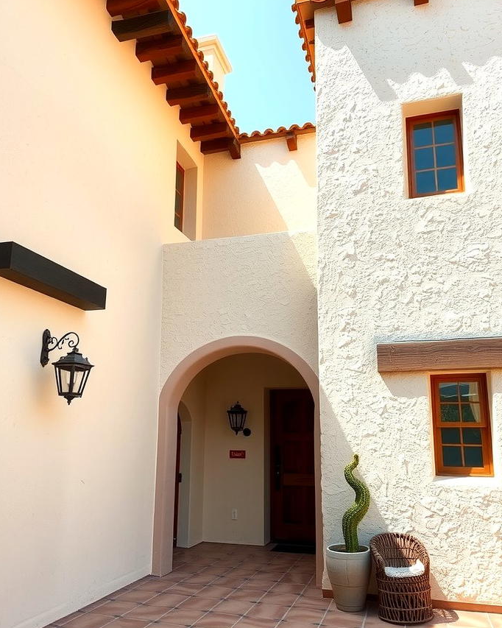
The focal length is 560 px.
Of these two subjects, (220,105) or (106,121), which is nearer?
(106,121)

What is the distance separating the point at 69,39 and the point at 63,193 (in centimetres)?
166

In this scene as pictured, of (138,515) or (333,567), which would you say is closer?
(333,567)

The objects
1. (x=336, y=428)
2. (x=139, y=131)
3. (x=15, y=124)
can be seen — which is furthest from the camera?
(x=139, y=131)

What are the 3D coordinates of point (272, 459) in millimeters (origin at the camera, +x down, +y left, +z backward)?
(2325, -348, -9079)

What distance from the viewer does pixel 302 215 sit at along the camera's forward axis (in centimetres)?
894

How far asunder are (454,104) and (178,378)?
14.8ft

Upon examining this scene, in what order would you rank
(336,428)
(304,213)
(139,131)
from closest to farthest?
(336,428) → (139,131) → (304,213)

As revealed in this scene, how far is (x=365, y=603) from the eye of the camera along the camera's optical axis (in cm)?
538

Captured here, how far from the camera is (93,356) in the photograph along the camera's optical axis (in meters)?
5.83

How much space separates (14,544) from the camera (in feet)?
15.0

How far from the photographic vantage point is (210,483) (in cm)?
893

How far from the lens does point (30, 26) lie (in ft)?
16.9

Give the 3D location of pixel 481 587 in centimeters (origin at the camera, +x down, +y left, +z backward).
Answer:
(249, -210, -517)

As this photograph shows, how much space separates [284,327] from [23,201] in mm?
3183

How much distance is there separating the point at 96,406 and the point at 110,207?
2.21 m

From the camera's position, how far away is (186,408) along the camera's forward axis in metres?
8.59

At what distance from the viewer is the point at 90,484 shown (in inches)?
223

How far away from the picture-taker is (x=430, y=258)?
5.83m

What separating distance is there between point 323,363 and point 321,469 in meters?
1.10

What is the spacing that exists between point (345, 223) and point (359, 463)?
8.31ft

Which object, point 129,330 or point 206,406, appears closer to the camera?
point 129,330

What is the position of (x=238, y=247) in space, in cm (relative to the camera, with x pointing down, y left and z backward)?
(-84, 16, -712)
